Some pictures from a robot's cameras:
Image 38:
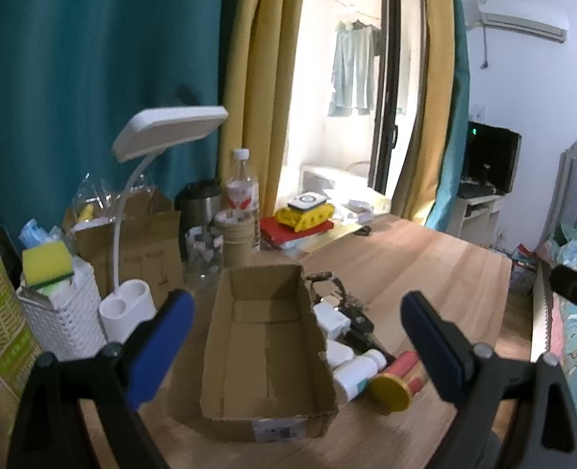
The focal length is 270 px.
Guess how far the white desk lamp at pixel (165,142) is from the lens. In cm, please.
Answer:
20.9
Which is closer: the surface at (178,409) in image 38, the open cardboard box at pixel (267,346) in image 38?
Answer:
surface at (178,409) in image 38
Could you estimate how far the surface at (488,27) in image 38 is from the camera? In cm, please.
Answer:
125.8
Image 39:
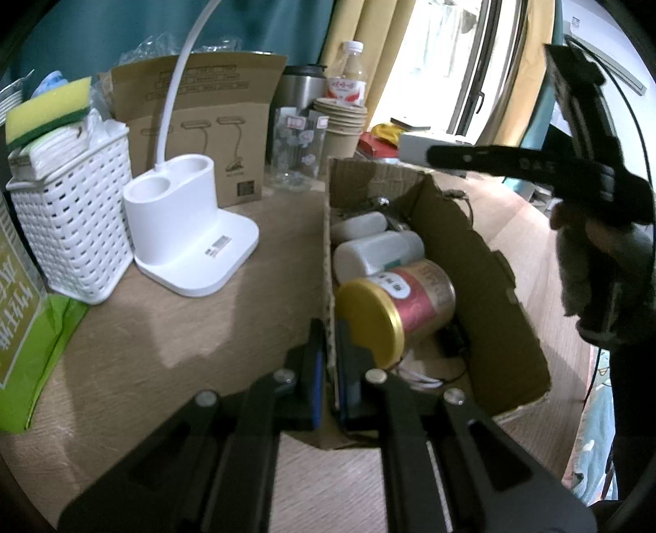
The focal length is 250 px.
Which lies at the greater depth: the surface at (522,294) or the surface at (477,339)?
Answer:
surface at (522,294)
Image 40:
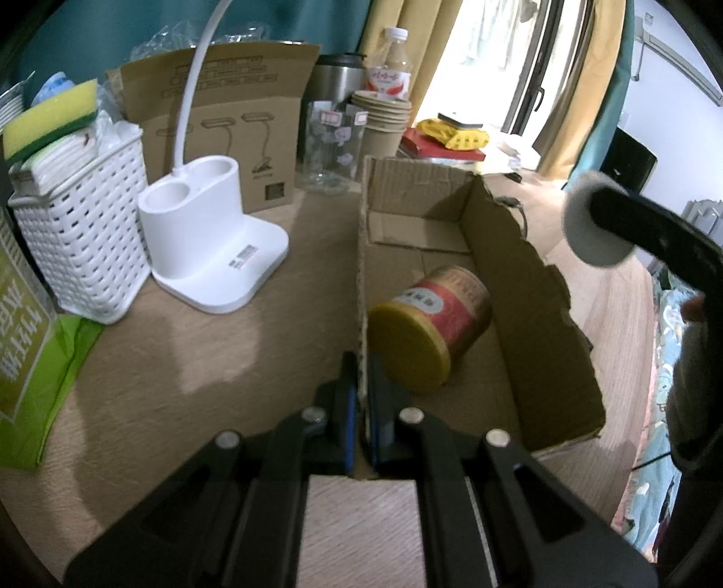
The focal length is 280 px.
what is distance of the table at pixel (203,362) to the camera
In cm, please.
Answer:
15.1
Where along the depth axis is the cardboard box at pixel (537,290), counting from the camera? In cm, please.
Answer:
16.0
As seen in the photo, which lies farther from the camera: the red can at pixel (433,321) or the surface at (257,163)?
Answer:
surface at (257,163)
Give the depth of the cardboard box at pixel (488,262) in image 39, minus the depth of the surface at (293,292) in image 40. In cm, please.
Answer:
-4.1
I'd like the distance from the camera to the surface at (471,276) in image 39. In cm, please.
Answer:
17.8
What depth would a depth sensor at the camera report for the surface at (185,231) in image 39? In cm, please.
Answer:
18.1
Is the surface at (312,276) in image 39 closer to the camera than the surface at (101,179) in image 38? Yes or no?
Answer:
Yes
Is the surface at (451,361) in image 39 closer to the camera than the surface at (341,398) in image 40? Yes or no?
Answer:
No
